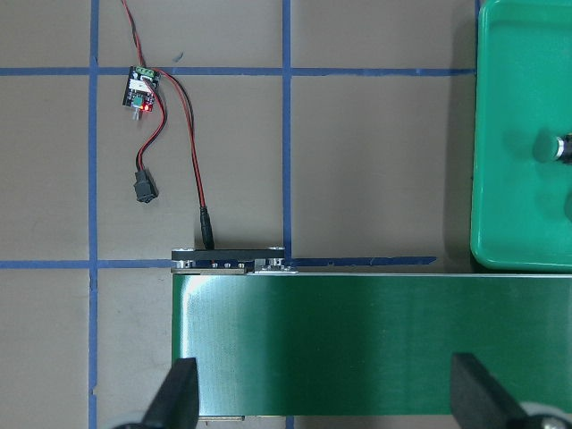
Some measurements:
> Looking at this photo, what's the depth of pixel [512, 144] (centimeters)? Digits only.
50.8
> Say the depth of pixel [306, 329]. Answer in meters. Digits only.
0.420
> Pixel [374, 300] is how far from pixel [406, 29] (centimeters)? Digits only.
31.6
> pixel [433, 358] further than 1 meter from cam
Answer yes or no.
no
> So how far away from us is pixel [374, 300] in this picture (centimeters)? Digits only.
42.1
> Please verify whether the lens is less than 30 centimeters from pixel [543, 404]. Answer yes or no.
no
